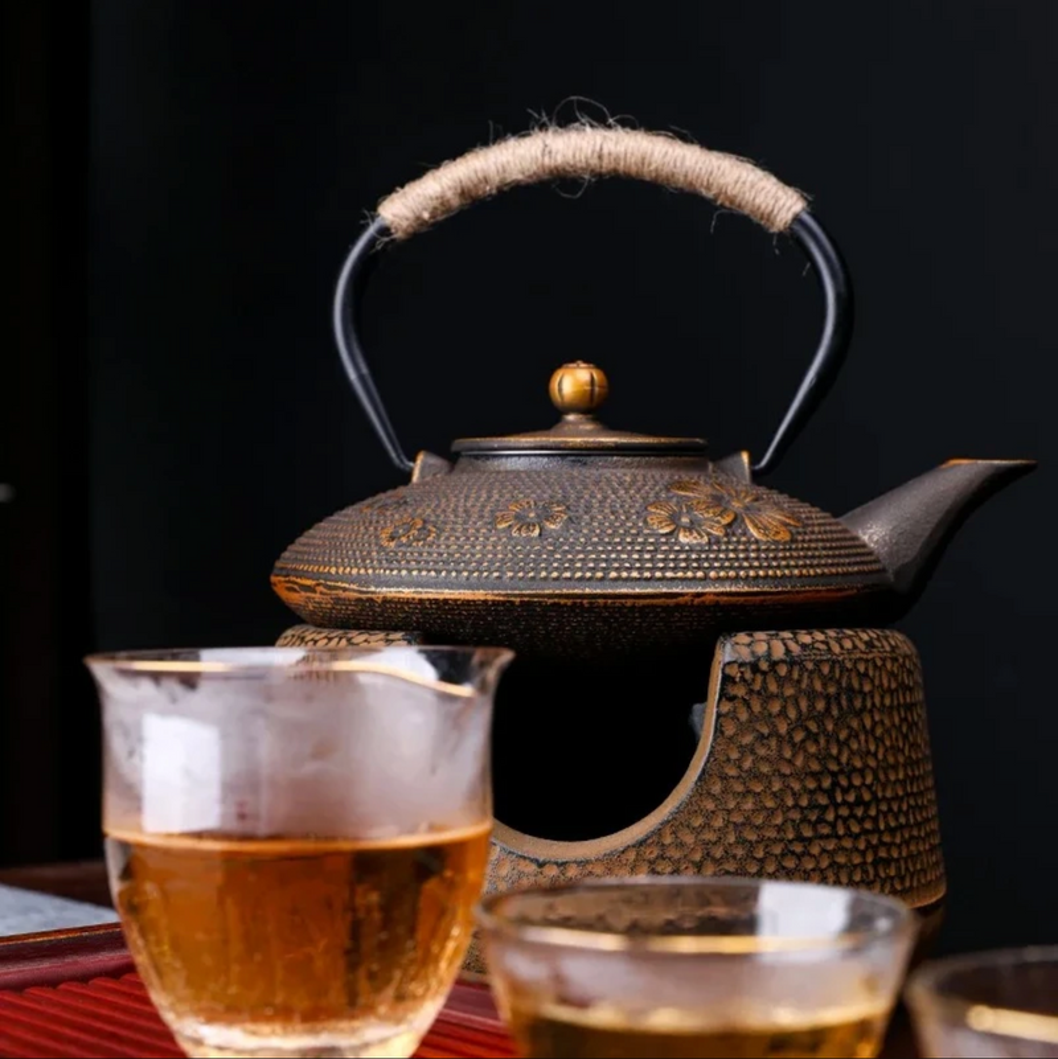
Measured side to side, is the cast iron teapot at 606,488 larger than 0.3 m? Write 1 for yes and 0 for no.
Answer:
0
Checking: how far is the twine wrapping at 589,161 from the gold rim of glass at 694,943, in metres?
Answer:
around 0.341 m
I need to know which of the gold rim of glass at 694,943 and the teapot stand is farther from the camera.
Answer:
the teapot stand
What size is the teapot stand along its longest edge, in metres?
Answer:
around 0.160 m
